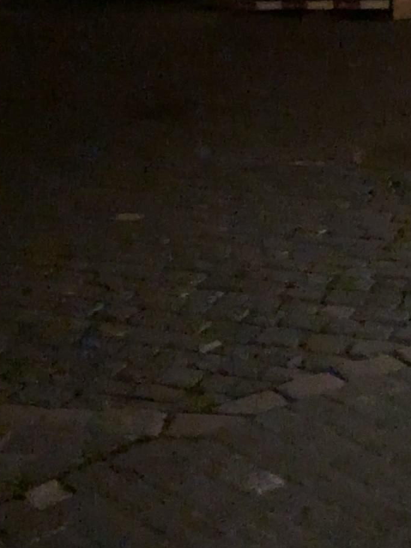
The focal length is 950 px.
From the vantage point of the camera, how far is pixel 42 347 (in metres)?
3.22

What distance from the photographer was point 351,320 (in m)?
3.24

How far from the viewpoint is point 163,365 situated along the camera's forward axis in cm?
302

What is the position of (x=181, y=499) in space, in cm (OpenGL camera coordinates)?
(-5, -52, -225)

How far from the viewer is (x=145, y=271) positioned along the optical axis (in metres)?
3.86

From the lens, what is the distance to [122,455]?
8.16 ft

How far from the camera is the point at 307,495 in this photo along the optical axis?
221 centimetres

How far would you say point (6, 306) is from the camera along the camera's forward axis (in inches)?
141

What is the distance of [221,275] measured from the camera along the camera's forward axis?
12.3ft

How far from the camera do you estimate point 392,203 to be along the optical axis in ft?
14.9
